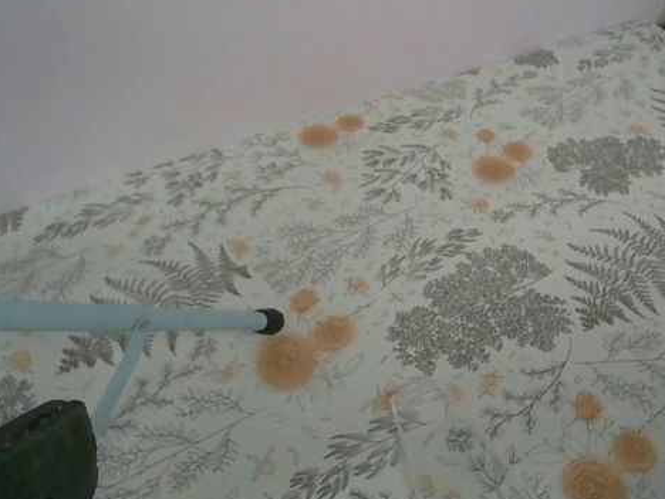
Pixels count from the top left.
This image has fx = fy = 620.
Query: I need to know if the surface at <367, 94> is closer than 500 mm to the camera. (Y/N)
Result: N
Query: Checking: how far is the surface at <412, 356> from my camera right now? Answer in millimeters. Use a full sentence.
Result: Along the camera's viewing axis, the surface at <412, 356> is 453 mm out.
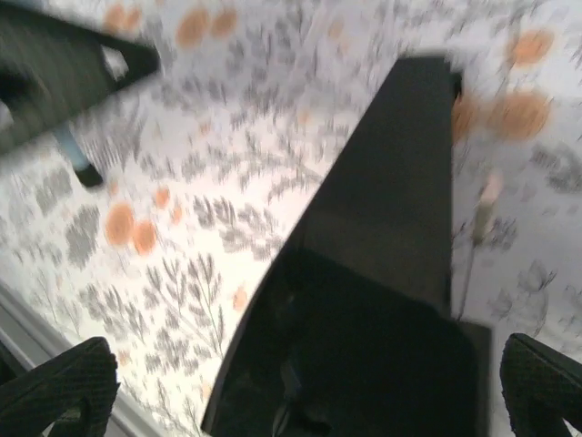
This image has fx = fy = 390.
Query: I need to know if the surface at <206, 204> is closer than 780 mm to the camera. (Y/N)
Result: Y
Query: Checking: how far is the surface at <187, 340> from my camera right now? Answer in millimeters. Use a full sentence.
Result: Along the camera's viewing axis, the surface at <187, 340> is 294 mm out.
